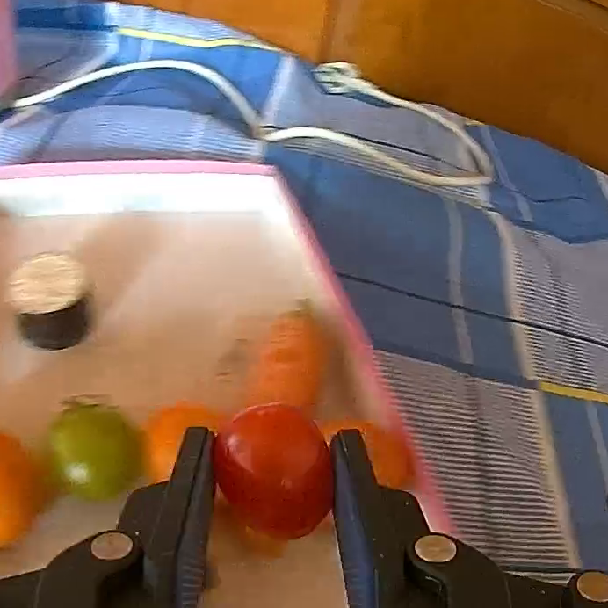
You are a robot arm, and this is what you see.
How wide does the hand have to open to take the red tomato located at [271, 452]? Use centimeters. Answer in JSON.
Answer:
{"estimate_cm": 2.4}
So how far away from us is the red tomato located at [271, 452] in this picture? Use centimeters. Answer in JSON.
Answer:
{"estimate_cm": 10.7}
